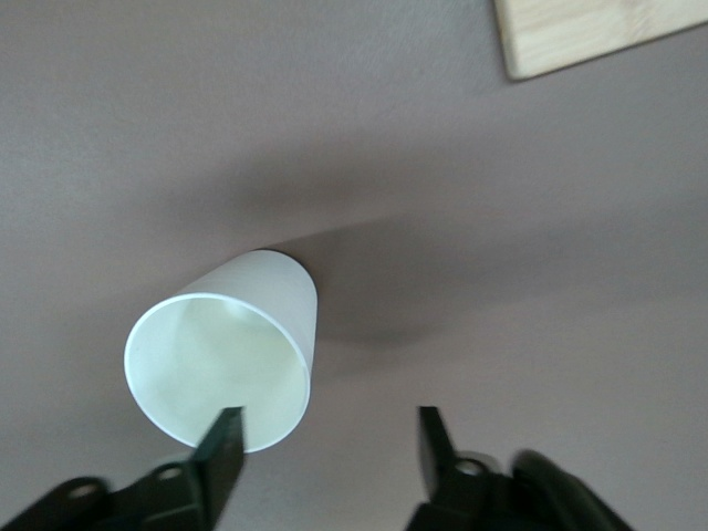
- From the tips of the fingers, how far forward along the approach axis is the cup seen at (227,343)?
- about 0.075 m
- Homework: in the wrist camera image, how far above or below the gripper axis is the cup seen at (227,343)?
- 0.009 m up
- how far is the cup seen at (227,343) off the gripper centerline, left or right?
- 0.060 m to the left
